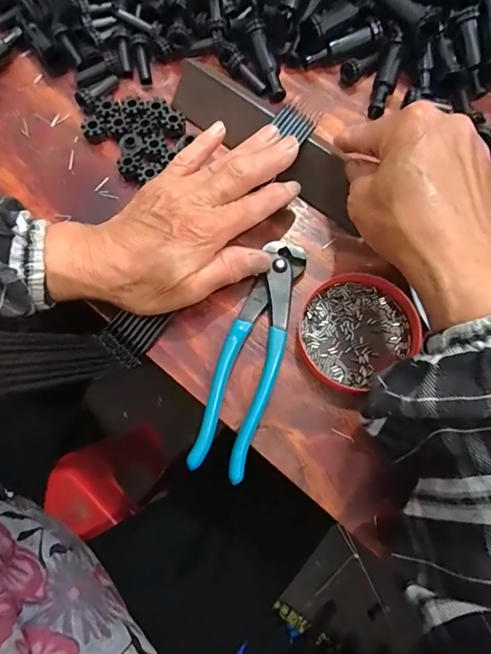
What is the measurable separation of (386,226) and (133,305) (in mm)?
161

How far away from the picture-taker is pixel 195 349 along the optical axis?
288mm

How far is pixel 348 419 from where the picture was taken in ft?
0.897

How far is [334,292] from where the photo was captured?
0.292 metres

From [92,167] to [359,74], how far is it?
23.3 centimetres

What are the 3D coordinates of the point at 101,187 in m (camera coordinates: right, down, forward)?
(-0.114, -0.111, 0.323)

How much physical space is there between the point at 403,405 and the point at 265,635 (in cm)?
94.8

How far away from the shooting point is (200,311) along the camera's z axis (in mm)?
295

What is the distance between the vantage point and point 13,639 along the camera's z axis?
0.576ft

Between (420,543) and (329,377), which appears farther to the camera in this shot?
(329,377)

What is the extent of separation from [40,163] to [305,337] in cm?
25.6

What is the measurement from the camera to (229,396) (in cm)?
27.8

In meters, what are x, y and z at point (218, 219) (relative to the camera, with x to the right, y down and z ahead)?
(-0.017, -0.069, 0.262)

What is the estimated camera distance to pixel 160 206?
10.50 inches

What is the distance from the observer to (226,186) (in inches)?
10.50

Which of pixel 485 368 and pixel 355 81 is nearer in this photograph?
pixel 485 368

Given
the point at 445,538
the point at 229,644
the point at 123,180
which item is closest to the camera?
the point at 445,538

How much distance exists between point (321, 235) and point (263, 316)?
0.266ft

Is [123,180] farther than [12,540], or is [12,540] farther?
[123,180]

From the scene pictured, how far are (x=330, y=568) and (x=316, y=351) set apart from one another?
853mm

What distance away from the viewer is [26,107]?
349 millimetres

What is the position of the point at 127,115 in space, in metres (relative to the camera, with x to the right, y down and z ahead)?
(-0.095, -0.171, 0.330)

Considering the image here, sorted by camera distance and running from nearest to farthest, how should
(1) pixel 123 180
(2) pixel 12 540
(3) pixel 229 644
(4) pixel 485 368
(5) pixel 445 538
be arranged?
1. (4) pixel 485 368
2. (5) pixel 445 538
3. (2) pixel 12 540
4. (1) pixel 123 180
5. (3) pixel 229 644
